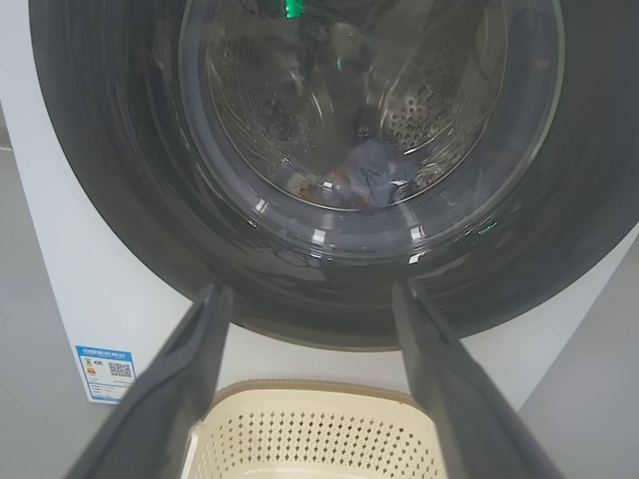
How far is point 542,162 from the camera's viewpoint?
1.020 ft

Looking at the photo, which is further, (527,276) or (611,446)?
(611,446)

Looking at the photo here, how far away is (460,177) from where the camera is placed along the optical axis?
0.352m

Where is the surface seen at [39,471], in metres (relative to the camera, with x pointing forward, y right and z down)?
(0.471, -0.323, 0.270)

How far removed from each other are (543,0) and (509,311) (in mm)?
248

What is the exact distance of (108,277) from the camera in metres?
0.405

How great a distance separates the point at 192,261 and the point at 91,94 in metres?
0.152

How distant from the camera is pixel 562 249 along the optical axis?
331 mm

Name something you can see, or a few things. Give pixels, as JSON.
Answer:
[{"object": "clothes", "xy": [365, 179]}]

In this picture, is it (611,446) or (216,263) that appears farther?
(611,446)

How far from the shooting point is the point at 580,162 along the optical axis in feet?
0.984

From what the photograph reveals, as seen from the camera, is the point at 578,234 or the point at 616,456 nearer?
the point at 578,234

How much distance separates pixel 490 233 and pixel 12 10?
0.400 meters

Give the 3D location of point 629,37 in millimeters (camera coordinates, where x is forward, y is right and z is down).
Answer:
(249, 204, -132)

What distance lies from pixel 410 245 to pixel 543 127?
0.475 ft

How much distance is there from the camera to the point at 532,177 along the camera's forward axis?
1.047ft

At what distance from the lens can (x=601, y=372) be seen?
0.696 m

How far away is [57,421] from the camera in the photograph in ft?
1.712
